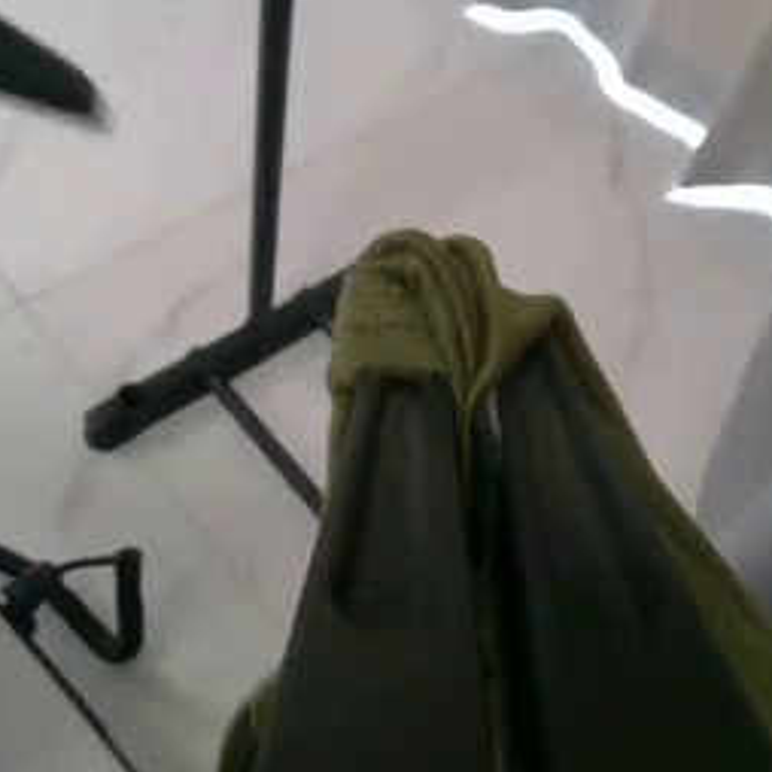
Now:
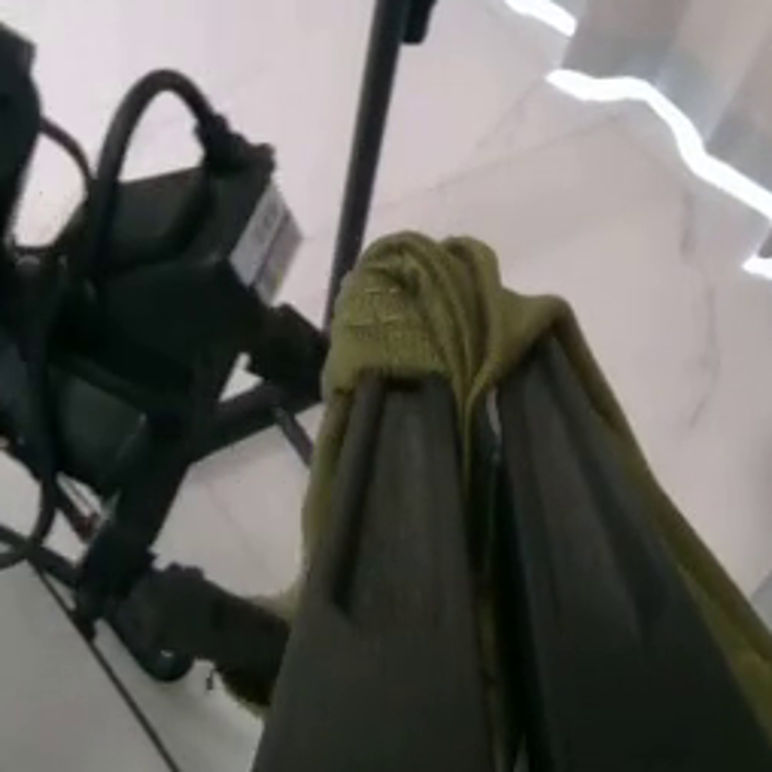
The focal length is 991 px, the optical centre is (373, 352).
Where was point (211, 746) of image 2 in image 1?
[170, 722]
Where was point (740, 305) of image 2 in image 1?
[669, 235]
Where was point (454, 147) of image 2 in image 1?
[374, 93]
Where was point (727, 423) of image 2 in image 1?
[665, 353]
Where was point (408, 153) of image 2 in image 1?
[328, 103]
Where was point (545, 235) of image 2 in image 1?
[472, 177]
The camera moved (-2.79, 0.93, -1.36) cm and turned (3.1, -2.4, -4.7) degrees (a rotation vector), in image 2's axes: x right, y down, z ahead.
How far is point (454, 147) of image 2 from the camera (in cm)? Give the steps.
Match in image 1: (374, 93)
Lens distortion: small
Corrected for the turn = (374, 93) rotated by (-3.1, 2.4, 4.7) degrees = (434, 152)
Parallax in x = 434 - 454 = -20 px
Pixels from centre = 434 - 373 = 61 px
Depth = (focal length * move right - pixels from centre * move ahead) / parallax = (991 * (-2.79) - 61 * (-1.36)) / (-20) = (-2764.89 - (-82.96)) / (-20) = -2681.93 / (-20) = 134.1 cm
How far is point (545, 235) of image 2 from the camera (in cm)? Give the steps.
Match in image 1: (472, 177)
Lens distortion: small
Corrected for the turn = (472, 177) rotated by (-3.1, 2.4, 4.7) degrees = (525, 241)
Parallax in x = 525 - 545 = -20 px
Pixels from centre = 525 - 373 = 152 px
Depth = (focal length * move right - pixels from centre * move ahead) / parallax = (991 * (-2.79) - 152 * (-1.36)) / (-20) = (-2764.89 - (-206.72)) / (-20) = -2558.17 / (-20) = 127.9 cm
